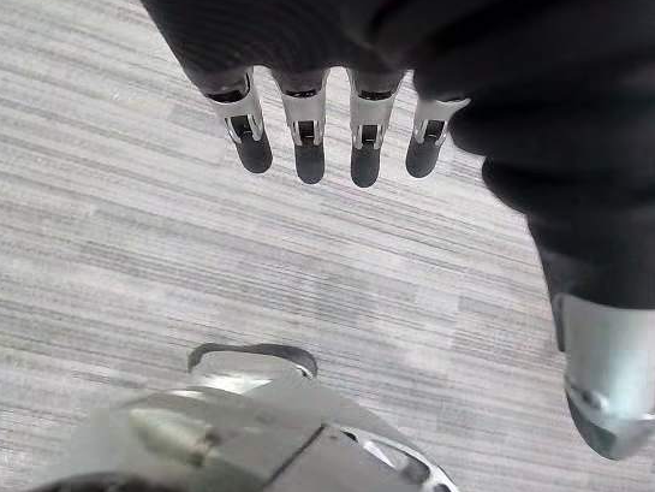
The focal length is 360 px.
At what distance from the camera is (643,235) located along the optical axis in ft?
0.197

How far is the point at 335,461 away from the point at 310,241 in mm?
431

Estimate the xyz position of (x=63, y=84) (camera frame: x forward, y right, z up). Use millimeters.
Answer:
(545, -364, 221)

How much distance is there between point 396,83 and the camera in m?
0.119

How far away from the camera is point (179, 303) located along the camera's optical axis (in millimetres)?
540

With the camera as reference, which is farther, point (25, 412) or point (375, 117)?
point (25, 412)

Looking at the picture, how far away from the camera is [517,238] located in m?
0.657

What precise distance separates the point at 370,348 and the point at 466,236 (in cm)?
26.2

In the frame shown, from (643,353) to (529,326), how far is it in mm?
652

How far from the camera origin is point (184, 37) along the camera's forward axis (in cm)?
8.5

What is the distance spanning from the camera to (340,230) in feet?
1.976

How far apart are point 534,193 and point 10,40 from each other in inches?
28.33

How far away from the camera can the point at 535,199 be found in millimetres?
69

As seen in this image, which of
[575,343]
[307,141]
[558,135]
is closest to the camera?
[558,135]

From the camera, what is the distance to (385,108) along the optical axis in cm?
14.0

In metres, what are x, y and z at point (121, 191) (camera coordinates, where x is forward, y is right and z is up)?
(0.542, -0.288, 0.075)

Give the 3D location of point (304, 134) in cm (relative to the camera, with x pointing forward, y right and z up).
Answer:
(16.1, -0.9, 4.8)

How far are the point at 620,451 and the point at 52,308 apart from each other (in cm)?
61.5

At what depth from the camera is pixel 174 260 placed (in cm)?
54.6

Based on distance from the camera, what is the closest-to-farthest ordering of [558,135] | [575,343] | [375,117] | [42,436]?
[558,135], [575,343], [375,117], [42,436]

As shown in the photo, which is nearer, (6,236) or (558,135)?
(558,135)

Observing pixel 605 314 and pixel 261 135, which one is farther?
pixel 261 135

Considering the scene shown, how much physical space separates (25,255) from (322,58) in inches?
23.10
